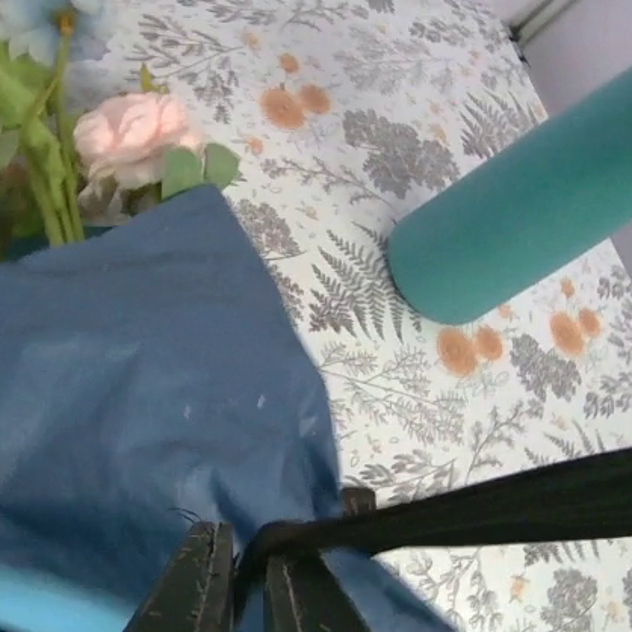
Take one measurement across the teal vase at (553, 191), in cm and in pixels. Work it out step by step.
True span ≈ 8.1 cm
Edges: (519, 140), (590, 247)
Span in pixels = √((590 - 519)² + (247 - 140)²) = 128 px
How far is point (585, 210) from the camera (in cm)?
39.0
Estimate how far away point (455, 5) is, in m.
0.724
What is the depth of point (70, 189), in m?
0.321
